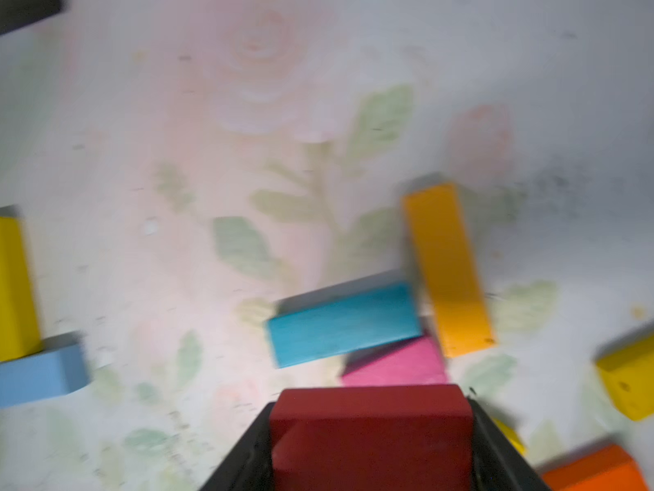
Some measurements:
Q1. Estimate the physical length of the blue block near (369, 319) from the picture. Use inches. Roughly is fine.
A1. 3 inches

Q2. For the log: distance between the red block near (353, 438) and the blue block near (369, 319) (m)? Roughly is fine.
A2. 0.09 metres

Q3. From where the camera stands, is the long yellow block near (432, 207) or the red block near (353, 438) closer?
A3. the red block

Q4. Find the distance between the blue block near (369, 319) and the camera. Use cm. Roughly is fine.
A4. 16 centimetres

